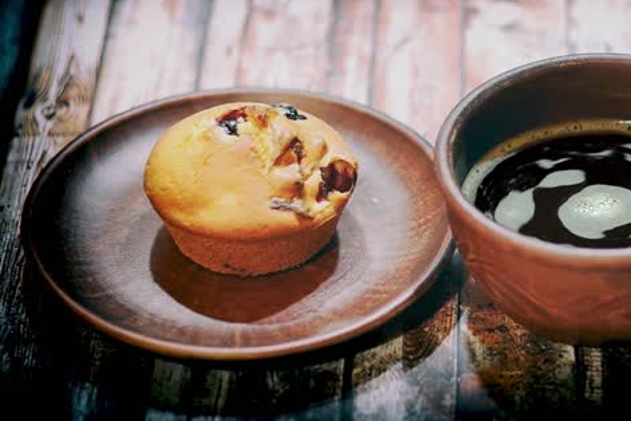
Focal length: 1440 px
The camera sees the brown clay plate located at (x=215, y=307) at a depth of 479 millimetres.
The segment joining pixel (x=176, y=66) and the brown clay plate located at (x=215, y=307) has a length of 165 millimetres.
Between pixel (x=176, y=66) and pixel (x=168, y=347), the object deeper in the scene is pixel (x=176, y=66).
